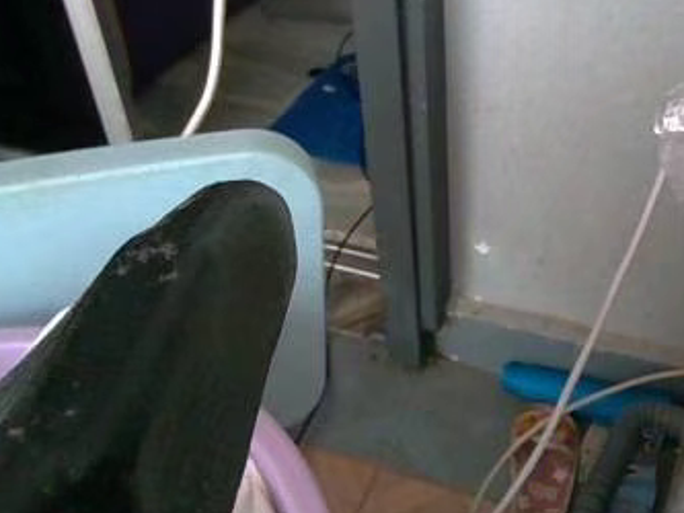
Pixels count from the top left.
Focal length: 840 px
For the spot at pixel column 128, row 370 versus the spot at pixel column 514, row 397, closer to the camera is the spot at pixel column 128, row 370.
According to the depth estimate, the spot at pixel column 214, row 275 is 7.9 cm from the camera.
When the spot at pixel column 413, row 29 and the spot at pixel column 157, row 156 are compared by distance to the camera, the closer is the spot at pixel column 157, row 156.
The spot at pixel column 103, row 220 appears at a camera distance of 41.0 cm.
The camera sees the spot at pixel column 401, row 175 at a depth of 89.2 cm.
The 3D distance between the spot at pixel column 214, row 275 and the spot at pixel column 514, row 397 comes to 96.5 cm.
